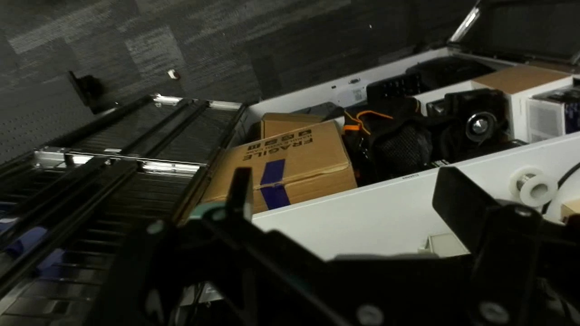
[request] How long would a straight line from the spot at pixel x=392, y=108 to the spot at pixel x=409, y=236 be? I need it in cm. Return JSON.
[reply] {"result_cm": 36.5}
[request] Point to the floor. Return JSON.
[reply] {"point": [204, 40]}
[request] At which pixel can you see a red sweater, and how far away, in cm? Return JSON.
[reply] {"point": null, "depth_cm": null}
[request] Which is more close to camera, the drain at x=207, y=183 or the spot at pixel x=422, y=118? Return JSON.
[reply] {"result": null}
